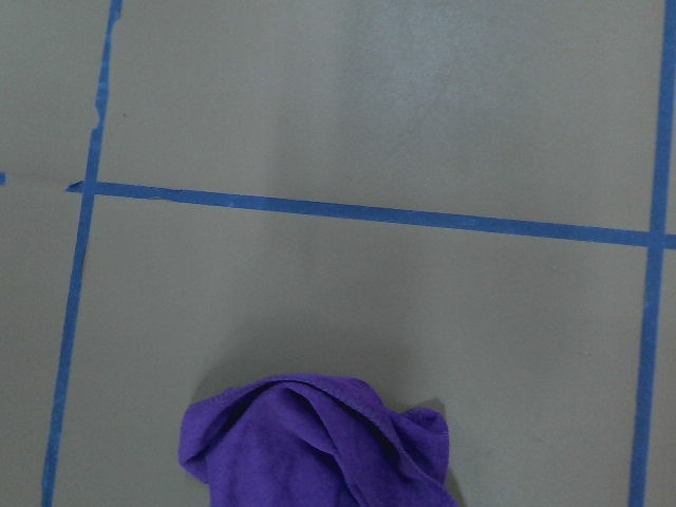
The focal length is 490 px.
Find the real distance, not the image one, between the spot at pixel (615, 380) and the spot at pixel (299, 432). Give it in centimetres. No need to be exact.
21
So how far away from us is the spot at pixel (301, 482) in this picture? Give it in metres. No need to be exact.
0.32
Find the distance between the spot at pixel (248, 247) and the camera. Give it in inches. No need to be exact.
14
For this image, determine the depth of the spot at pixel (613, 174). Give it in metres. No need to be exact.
0.32
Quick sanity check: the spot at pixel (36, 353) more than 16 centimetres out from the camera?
Yes.
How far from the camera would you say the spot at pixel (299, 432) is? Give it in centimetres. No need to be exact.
31
